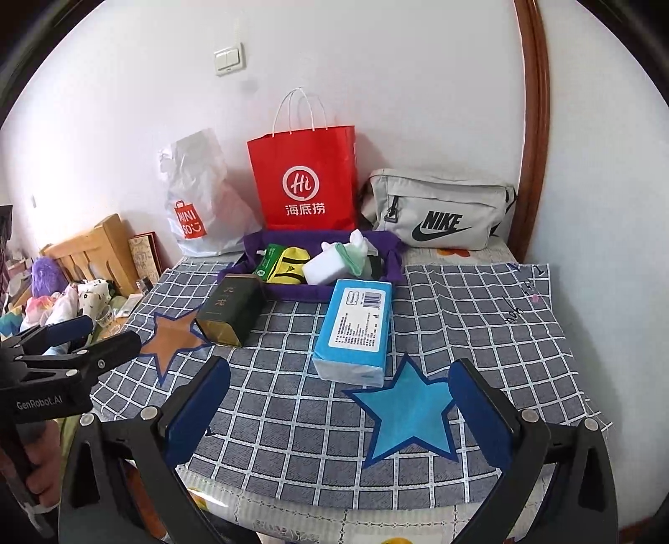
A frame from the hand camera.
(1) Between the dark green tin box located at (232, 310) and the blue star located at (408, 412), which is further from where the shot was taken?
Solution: It's the dark green tin box.
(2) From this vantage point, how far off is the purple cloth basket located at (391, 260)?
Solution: Roughly 51 cm from the viewpoint.
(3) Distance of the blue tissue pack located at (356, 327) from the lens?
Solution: Roughly 34 cm from the viewpoint.
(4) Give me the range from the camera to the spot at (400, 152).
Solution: Close to 59 cm.
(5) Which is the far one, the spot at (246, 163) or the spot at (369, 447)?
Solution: I think the spot at (246, 163).
